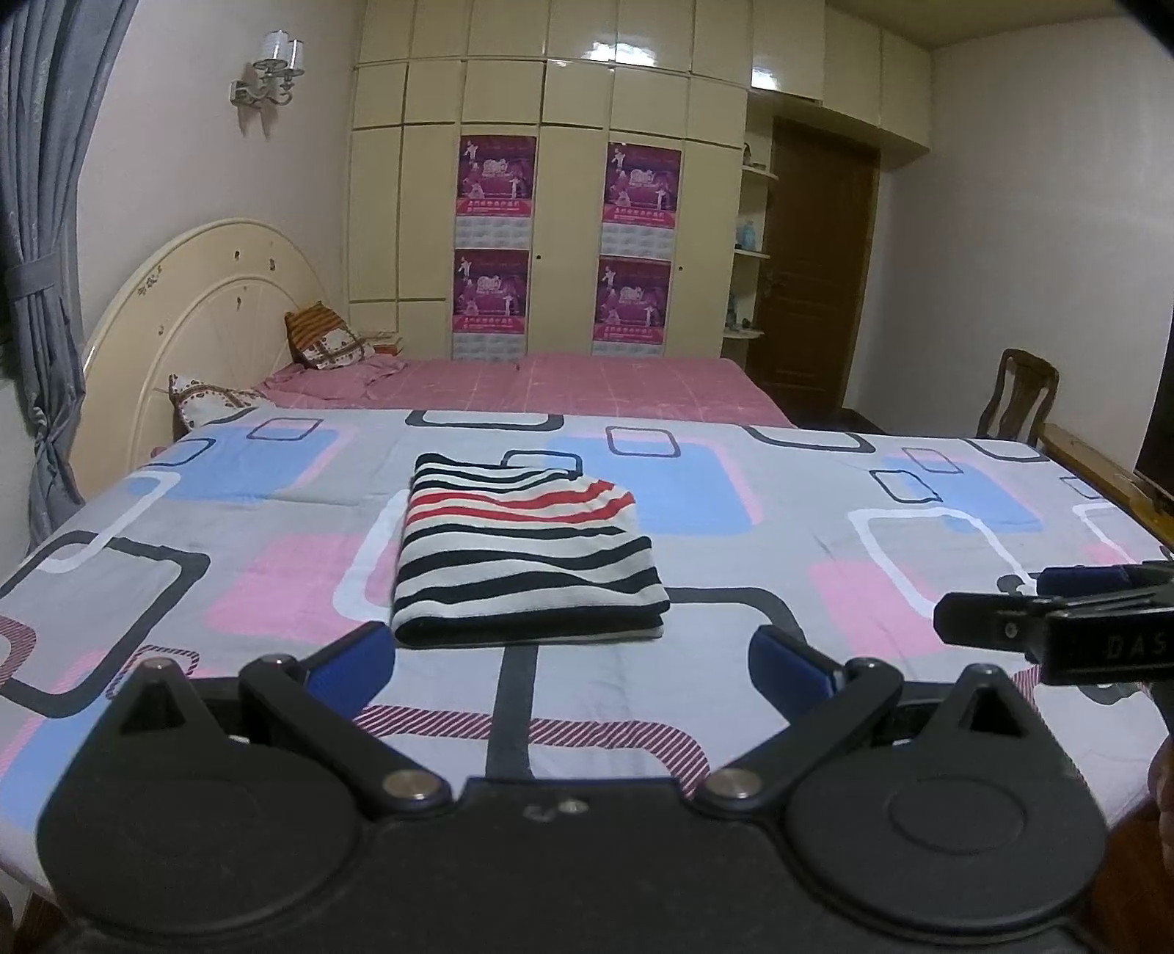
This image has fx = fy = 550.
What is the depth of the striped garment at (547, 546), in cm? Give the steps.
Physical size: about 22.6 cm
Edge pixels: (398, 552), (651, 543)
Size in pixels = sqrt((651 - 398)^2 + (552 - 543)^2) = 253 px
Distance from the camera = focal length * physical size / size in pixels = 550 * 22.6 / 253 = 49.1 cm
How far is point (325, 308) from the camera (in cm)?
215.1
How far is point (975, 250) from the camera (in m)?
2.283
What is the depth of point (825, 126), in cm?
271.9
